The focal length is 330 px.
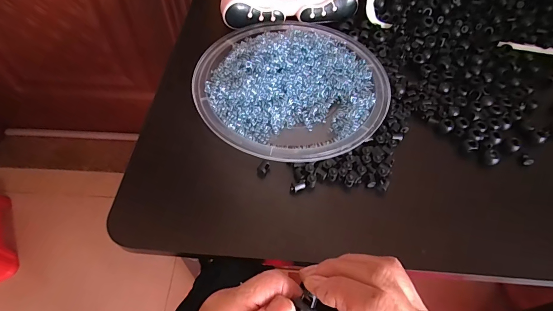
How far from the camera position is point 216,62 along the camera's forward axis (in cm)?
43.1

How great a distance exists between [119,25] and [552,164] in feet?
3.291

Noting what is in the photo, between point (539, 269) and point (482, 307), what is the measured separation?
694mm

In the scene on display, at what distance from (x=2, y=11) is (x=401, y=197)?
1.019 metres

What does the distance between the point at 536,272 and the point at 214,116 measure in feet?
1.442

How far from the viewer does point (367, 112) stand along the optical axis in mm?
387

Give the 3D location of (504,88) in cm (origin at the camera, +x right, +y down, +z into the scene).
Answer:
(29.2, -8.6, 42.2)

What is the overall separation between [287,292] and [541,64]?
48.4cm

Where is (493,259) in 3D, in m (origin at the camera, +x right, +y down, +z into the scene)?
(0.301, 0.144, 0.458)

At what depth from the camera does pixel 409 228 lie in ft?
1.816

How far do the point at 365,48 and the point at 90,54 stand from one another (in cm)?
87.5

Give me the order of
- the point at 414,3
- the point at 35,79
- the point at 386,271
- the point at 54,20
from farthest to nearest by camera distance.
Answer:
the point at 35,79 > the point at 54,20 > the point at 414,3 > the point at 386,271

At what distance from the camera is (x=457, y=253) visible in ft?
1.626

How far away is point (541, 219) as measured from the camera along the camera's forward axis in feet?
1.393

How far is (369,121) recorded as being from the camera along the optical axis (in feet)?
1.247

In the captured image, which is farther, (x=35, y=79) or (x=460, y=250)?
(x=35, y=79)

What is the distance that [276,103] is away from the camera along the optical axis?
0.388m

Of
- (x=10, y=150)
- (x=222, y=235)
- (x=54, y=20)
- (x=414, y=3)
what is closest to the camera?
(x=414, y=3)

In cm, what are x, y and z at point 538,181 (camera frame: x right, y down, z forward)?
(35.2, 3.4, 44.2)

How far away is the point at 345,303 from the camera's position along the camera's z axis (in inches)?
6.98

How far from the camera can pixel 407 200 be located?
566mm

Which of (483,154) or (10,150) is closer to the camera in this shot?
(483,154)

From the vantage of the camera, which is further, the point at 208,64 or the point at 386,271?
the point at 208,64
